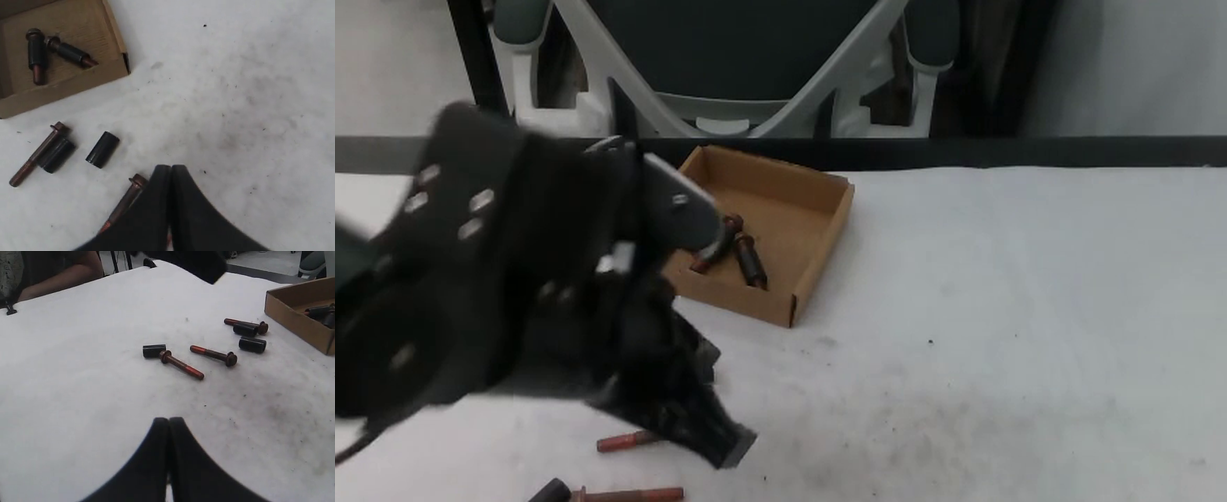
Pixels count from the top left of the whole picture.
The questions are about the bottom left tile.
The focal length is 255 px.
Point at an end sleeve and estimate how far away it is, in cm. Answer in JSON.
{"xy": [154, 351], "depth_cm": 37.9}
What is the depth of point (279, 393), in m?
0.302
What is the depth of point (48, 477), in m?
0.243
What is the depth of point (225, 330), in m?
0.433
